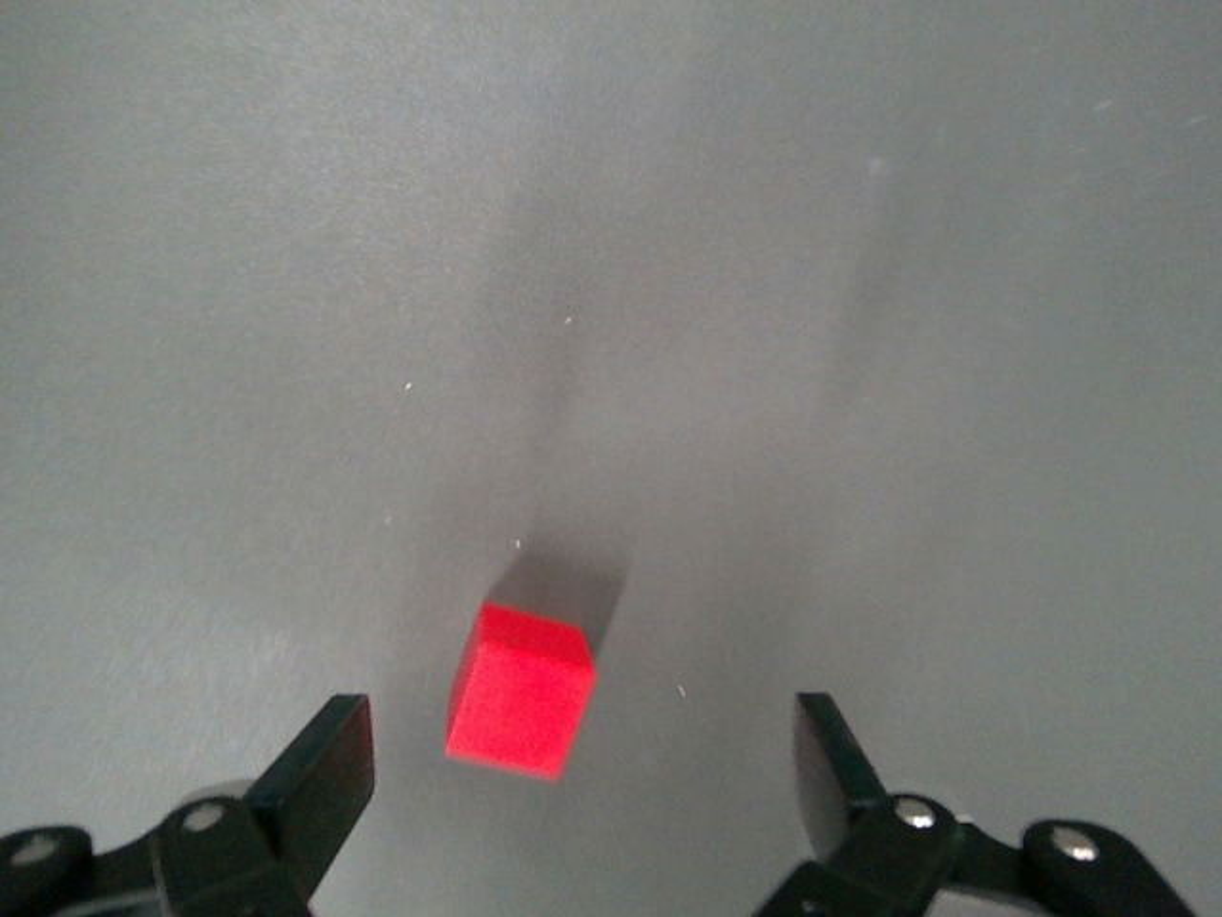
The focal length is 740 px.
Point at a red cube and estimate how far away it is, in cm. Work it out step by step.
Location: (524, 682)
Edges: (501, 766), (541, 617)
Size in the image = √((541 − 501)² + (766 − 617)²) = 154 px
Real size ≈ 4.6 cm
Depth = focal length × real size / size in the image = 740 × 4.6 / 154 = 22.1 cm
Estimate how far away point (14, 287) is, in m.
0.204
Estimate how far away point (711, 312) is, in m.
0.238
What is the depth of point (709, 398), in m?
0.243
